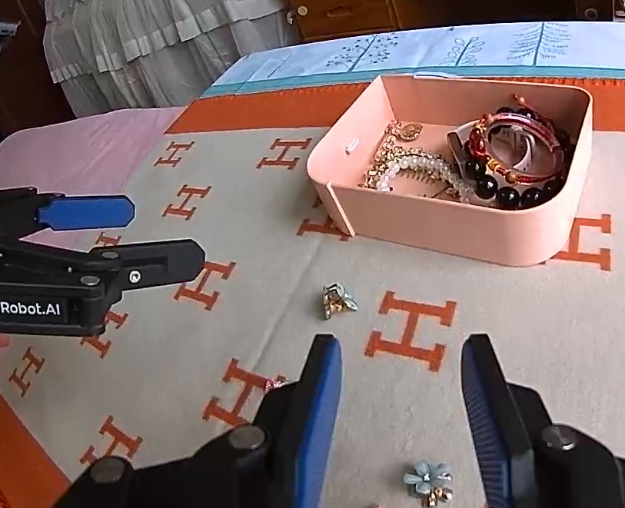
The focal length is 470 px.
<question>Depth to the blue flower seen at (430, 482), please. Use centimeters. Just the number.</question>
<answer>19.4</answer>
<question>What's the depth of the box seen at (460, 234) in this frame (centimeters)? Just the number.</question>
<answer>26.0</answer>
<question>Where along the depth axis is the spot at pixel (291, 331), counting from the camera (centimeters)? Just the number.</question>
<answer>29.5</answer>
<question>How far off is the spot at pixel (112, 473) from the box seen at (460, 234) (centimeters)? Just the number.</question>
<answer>22.9</answer>
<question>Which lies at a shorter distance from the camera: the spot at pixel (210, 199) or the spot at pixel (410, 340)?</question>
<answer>spot at pixel (410, 340)</answer>
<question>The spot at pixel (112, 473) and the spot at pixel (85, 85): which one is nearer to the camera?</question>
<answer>spot at pixel (112, 473)</answer>
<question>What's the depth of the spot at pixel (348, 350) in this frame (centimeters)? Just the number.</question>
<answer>26.8</answer>
